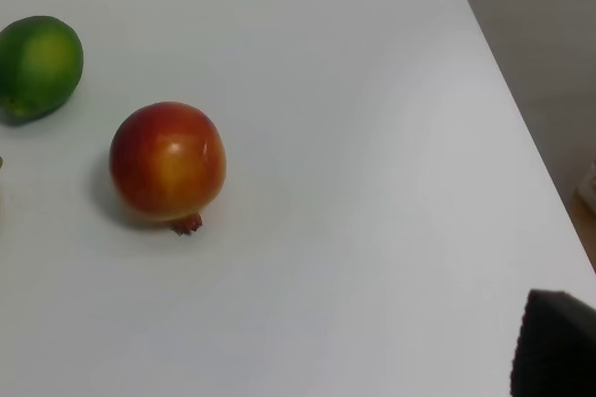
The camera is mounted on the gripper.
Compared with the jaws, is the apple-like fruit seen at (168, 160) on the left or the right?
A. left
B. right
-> A
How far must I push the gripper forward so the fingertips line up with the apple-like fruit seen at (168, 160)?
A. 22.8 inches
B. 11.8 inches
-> B
